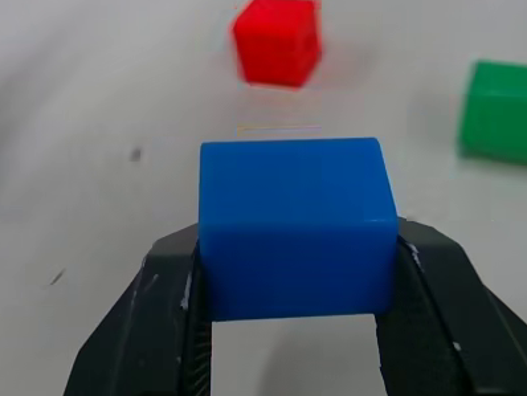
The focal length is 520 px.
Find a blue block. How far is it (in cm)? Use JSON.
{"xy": [295, 225], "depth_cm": 7.6}
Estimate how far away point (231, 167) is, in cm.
8.6
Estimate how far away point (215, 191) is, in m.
0.08
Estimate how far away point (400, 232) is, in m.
0.08
